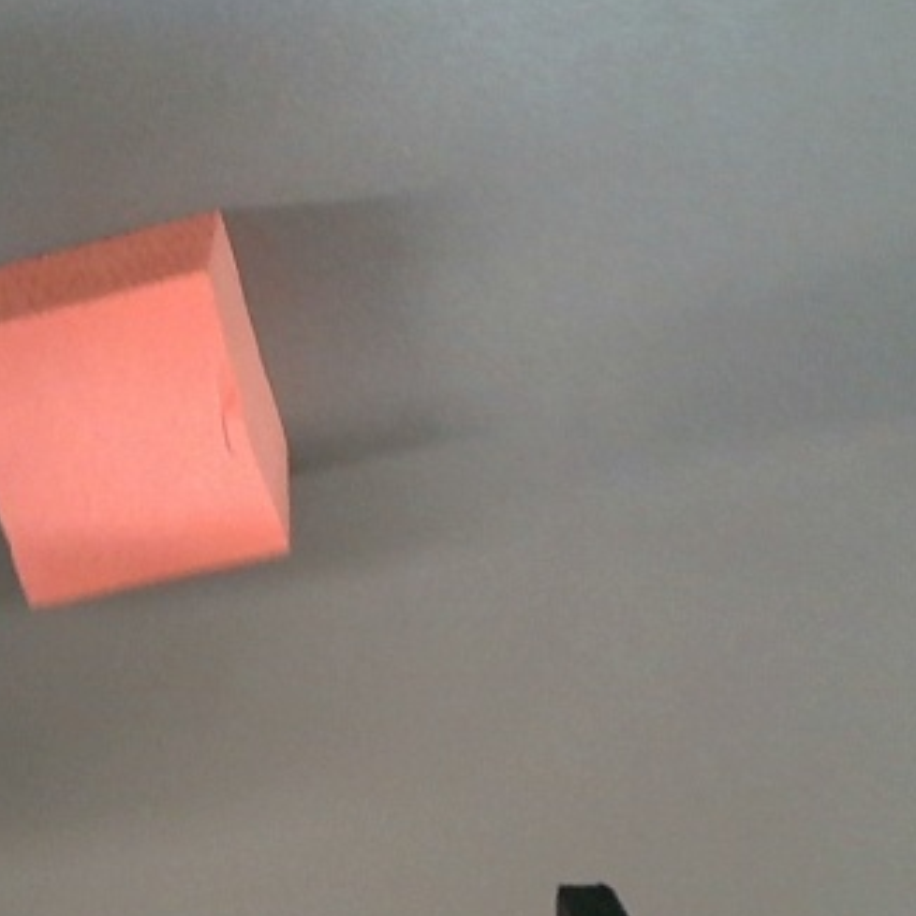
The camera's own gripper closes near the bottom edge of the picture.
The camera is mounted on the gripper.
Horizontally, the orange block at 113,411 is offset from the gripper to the left.
